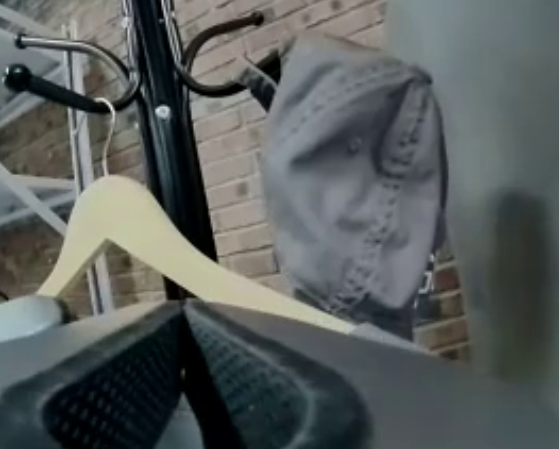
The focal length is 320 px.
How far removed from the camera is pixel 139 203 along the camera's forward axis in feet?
0.641

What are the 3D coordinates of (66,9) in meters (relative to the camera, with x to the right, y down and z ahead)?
(-0.804, -0.834, 0.887)

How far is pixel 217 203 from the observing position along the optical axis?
2.588ft

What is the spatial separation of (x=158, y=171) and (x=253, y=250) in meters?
0.521

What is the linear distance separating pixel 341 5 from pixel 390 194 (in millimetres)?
703

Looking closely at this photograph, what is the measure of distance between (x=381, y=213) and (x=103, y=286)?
80.7 centimetres

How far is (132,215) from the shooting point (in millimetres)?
196

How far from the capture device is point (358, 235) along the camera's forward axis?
185 mm

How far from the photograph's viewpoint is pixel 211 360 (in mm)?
101

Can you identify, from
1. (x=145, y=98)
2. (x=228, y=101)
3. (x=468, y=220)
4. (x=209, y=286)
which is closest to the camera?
(x=209, y=286)

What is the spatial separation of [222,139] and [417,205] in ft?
2.145

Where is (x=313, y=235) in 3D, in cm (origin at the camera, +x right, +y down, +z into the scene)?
(1.8, 0.6, 17.8)

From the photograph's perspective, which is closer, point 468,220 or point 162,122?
point 162,122

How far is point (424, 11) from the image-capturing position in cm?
32.2

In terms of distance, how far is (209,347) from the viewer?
101mm

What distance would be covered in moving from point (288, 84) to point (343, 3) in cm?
67.2

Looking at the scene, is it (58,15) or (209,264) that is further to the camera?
(58,15)

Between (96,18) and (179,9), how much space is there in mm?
374

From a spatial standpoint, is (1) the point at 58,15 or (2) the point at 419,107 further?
(1) the point at 58,15

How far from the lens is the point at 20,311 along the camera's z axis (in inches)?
4.57

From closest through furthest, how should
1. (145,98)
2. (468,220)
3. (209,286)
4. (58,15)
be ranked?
1. (209,286)
2. (145,98)
3. (468,220)
4. (58,15)

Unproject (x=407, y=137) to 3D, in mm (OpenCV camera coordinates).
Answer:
(75, -47, 184)

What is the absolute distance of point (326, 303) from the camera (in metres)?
0.185
